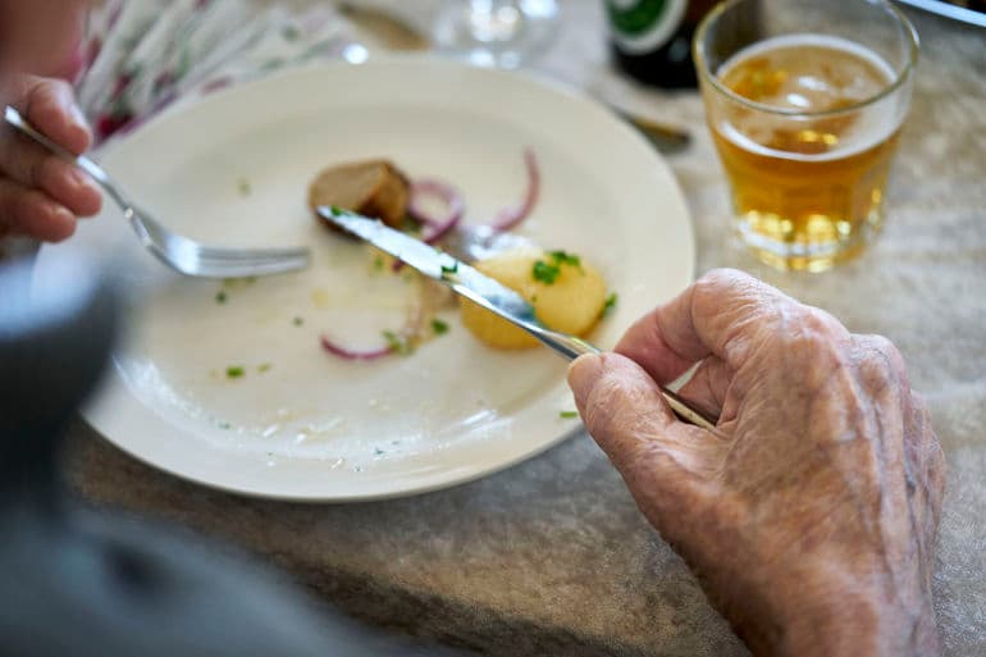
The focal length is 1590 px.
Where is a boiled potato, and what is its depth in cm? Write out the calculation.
Position in the image: (544, 291)
Edges: (461, 311), (603, 282)
Size in the image = √((603 − 461)² + (311 − 282)²) = 145 px
Physical size ≈ 5.6 cm
Depth = focal length × physical size / size in the image = 1590 × 5.6 / 145 = 61.4 cm
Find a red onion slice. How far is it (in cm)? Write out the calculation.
Position in the image: (528, 201)
Edges: (505, 231), (537, 160)
Size in the image = √((537 − 505)² + (231 − 160)²) = 78 px
Physical size ≈ 3.3 cm
Depth = focal length × physical size / size in the image = 1590 × 3.3 / 78 = 67.3 cm
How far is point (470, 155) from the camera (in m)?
0.71
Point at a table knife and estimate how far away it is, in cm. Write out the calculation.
Position in the image: (478, 291)
Edges: (320, 206), (712, 425)
Size in the image = √((712 − 320)² + (425 − 206)²) = 449 px
Physical size ≈ 17.0 cm
Depth = focal length × physical size / size in the image = 1590 × 17.0 / 449 = 60.2 cm
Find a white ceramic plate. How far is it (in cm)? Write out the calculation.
Position in the image: (343, 295)
Edges: (87, 407), (666, 172)
Size in the image = √((666 − 87)² + (407 − 172)²) = 625 px
Physical size ≈ 25.8 cm
Depth = focal length × physical size / size in the image = 1590 × 25.8 / 625 = 65.6 cm
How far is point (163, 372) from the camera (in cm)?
63.2
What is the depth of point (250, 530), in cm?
58.3
